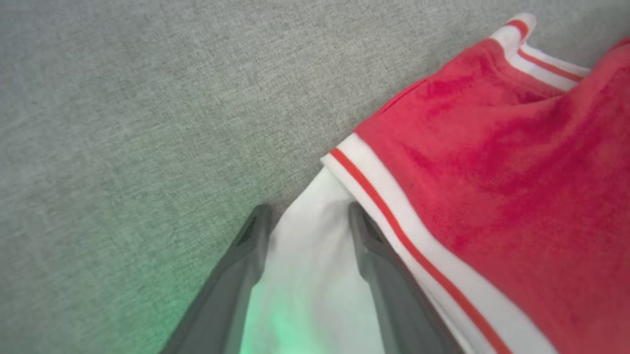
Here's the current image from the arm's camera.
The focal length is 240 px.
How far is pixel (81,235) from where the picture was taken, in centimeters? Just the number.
9.2
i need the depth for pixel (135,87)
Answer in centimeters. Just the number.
9.8
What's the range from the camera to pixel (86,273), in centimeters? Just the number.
9.1
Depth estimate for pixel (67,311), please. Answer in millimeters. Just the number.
88
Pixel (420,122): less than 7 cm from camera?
no
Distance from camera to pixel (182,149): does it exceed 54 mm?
yes
